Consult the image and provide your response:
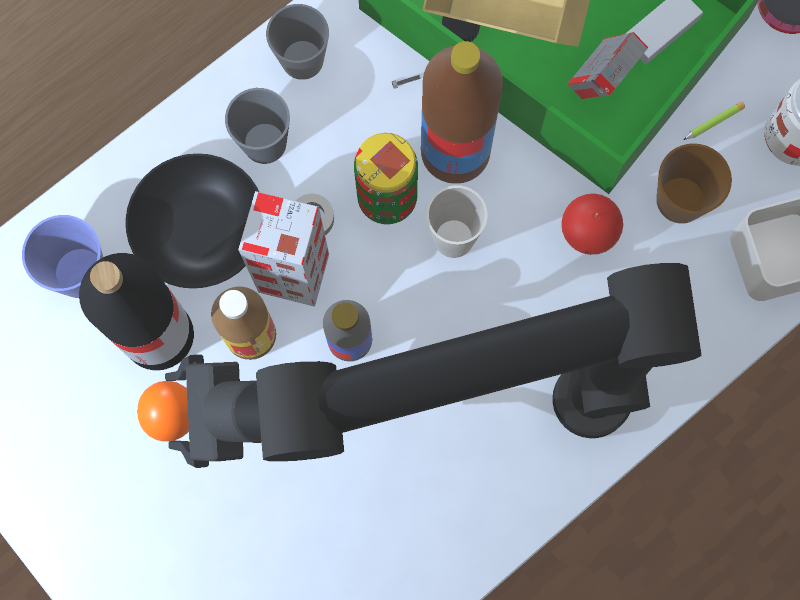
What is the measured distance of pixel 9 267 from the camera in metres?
1.74

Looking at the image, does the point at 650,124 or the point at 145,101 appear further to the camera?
the point at 145,101

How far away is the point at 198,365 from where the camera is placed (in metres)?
1.36

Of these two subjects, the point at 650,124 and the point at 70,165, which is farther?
the point at 70,165

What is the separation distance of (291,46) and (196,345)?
40.3 cm

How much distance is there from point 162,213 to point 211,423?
1.638ft

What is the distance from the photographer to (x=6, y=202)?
7.960 ft

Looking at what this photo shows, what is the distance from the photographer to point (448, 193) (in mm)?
1665

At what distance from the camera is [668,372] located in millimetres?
1712

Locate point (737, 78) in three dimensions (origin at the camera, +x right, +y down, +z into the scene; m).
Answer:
(0.429, -0.282, 1.793)

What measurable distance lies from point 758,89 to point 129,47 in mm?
1027

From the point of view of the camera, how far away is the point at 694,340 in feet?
3.90

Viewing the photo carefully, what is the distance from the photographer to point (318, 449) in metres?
1.20

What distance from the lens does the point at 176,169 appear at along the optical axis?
1.74 m

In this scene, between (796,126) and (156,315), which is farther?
(796,126)

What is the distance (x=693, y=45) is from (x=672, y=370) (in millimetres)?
422

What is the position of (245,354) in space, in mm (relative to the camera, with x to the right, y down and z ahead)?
(-184, 65, 1682)
